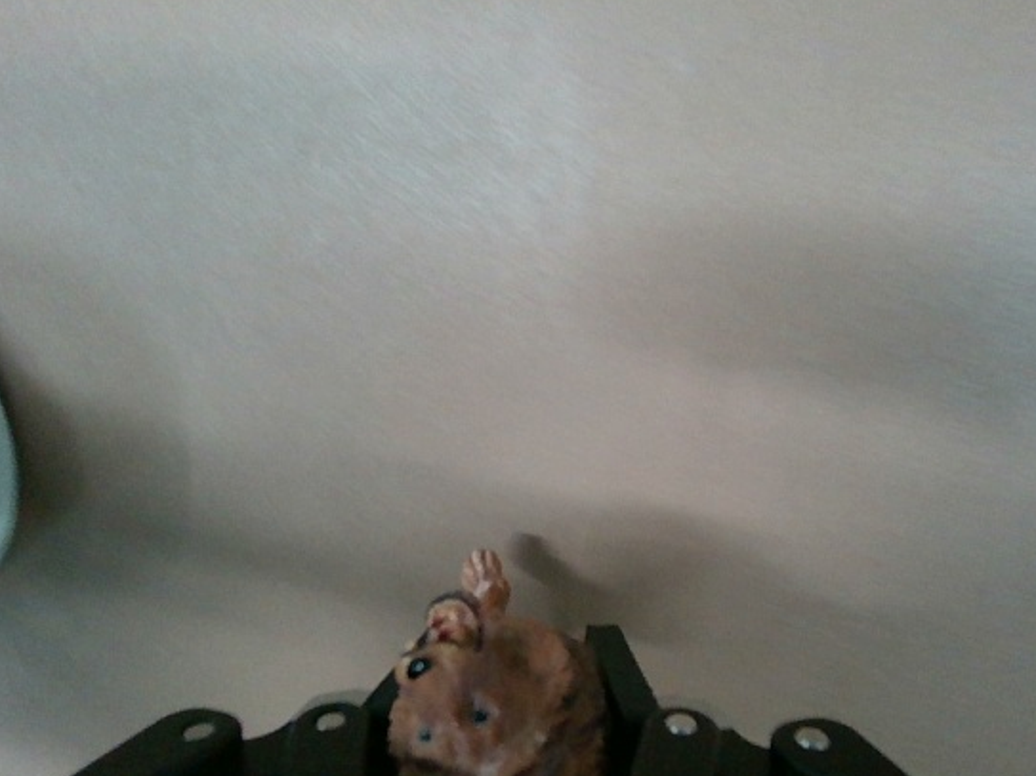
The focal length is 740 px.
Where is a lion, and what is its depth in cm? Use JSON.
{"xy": [495, 733], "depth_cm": 10.2}
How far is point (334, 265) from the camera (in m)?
0.174
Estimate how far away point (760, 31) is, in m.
0.145
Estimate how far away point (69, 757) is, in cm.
23.1
